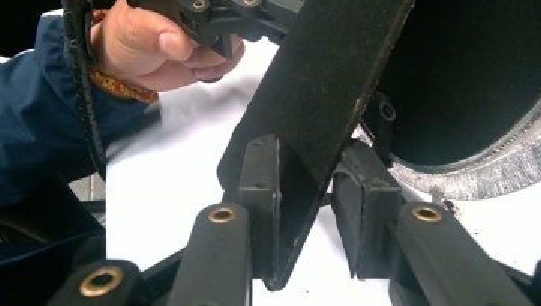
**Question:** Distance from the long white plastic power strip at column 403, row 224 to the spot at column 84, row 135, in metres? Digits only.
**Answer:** No long white plastic power strip in view.

**Question:** Find a flat black strip. Give the pixel, then the depth in metres.
**Answer:** column 321, row 98, 0.089 m

